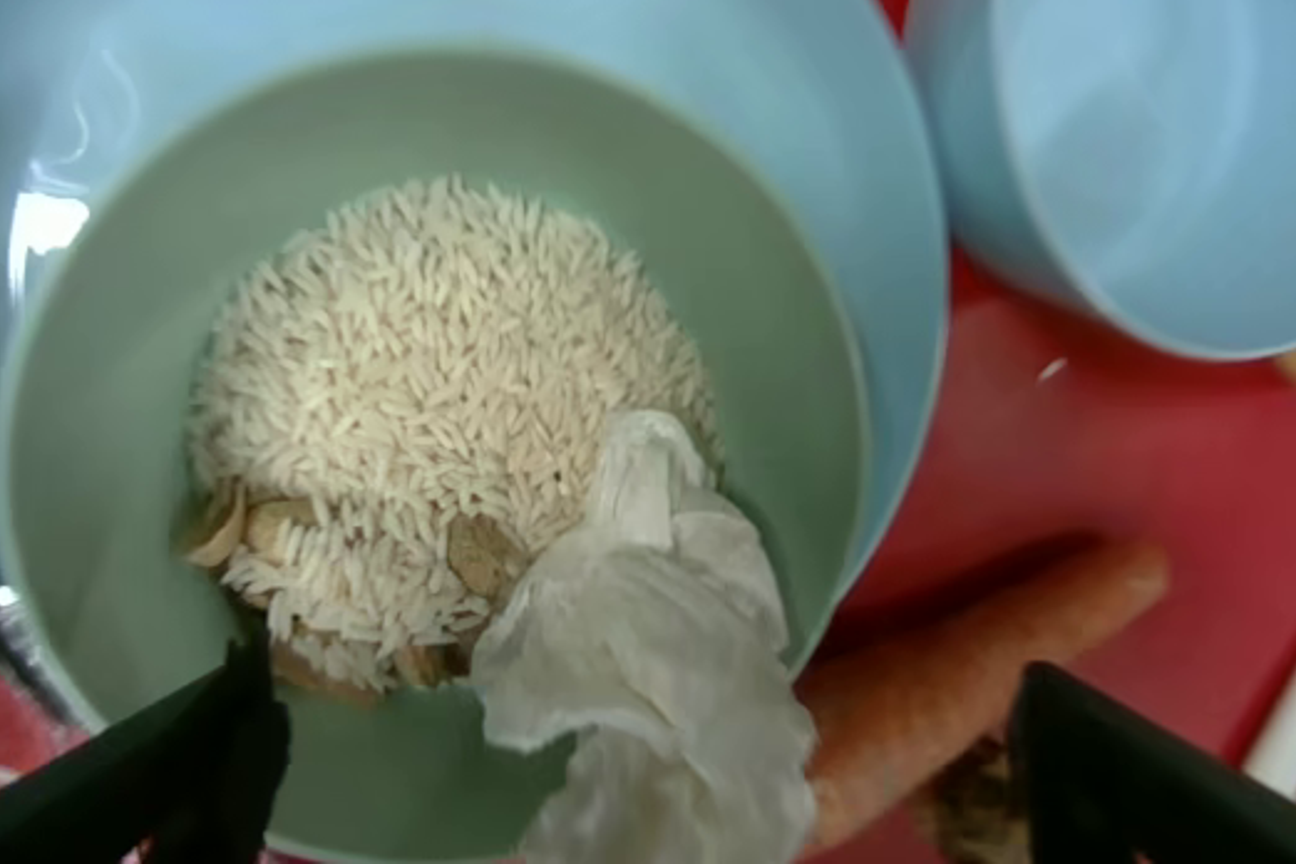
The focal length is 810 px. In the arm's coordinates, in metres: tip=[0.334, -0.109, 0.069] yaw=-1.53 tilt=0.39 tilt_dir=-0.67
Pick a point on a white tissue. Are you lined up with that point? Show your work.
White tissue: pixel (626, 651)
Where the gripper would land: (599, 625)
Offset right in the picture ≈ 0.002 m
Offset up in the picture ≈ -0.002 m
Picture right, in the arm's axes = (cos(yaw), sin(yaw)) = (cos(-1.53), sin(-1.53)) = (0.041, -0.999)
Picture up, in the arm's axes = (-sin(yaw), cos(yaw)) = (0.999, 0.041)
Move = offset right * picture right + offset up * picture up = 0.002 * (0.041, -0.999) + (-0.002) * (0.999, 0.041) = (-0.002, -0.002) m
New position = tip + move = (0.334, -0.109) + (-0.002, -0.002) = (0.332, -0.111) m
Distance to move = sqrt((-0.002)^2 + (-0.002)^2) = 0.003 m
Lined up (within 0.02 m)? 0.003 < 0.02, so yes
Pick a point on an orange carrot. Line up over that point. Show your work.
Orange carrot: pixel (907, 698)
Where the gripper would land: (599, 625)
Offset right in the picture ≈ 0.073 m
Offset up in the picture ≈ -0.037 m
Picture right, in the arm's axes = (cos(yaw), sin(yaw)) = (cos(-1.53), sin(-1.53)) = (0.041, -0.999)
Picture up, in the arm's axes = (-sin(yaw), cos(yaw)) = (0.999, 0.041)
Move = offset right * picture right + offset up * picture up = 0.073 * (0.041, -0.999) + (-0.037) * (0.999, 0.041) = (-0.034, -0.074) m
New position = tip + move = (0.334, -0.109) + (-0.034, -0.074) = (0.300, -0.183) m
Distance to move = sqrt((-0.034)^2 + (-0.074)^2) = 0.081 m
Lined up before the move (within 0.02 m)? 0.081 >= 0.02, so no
